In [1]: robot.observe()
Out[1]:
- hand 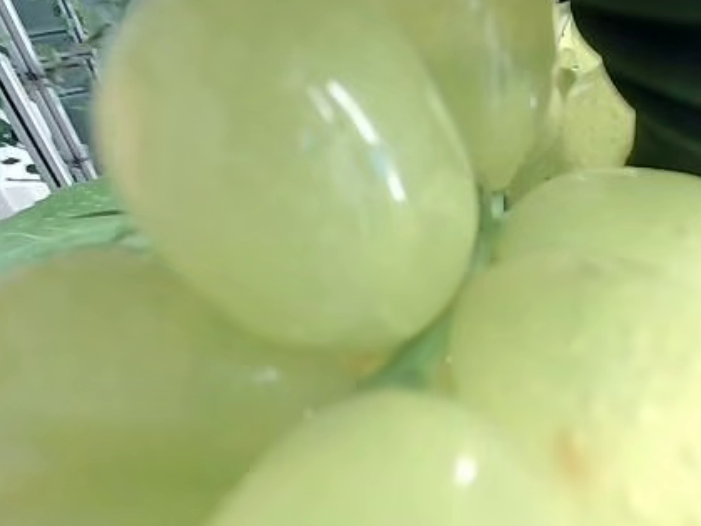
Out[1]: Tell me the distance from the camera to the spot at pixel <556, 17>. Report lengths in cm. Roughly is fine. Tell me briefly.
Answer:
About 6 centimeters from the camera.
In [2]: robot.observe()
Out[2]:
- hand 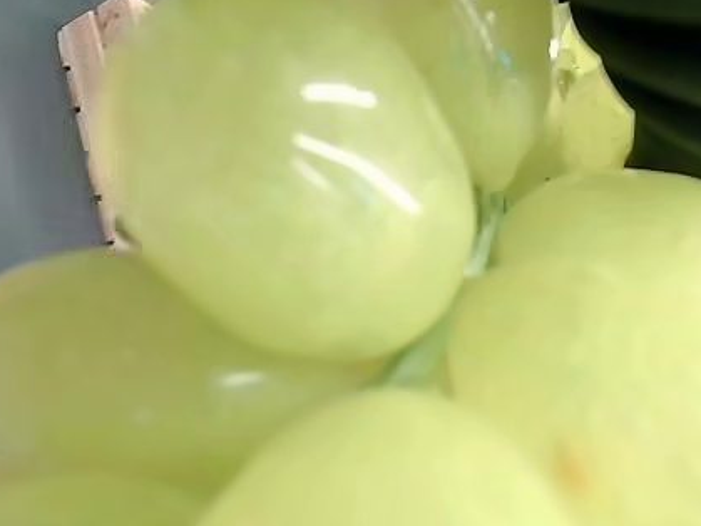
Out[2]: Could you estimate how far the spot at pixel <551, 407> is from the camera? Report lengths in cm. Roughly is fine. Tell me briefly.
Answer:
6 centimeters or so.
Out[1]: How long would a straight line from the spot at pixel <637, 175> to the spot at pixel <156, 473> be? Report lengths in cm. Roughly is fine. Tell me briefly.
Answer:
They're about 8 centimeters apart.
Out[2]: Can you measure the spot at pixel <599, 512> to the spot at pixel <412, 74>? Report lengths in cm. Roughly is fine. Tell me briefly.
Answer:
My estimate is 6 centimeters.
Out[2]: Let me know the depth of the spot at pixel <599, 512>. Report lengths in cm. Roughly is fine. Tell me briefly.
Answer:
Estimated at 6 centimeters.
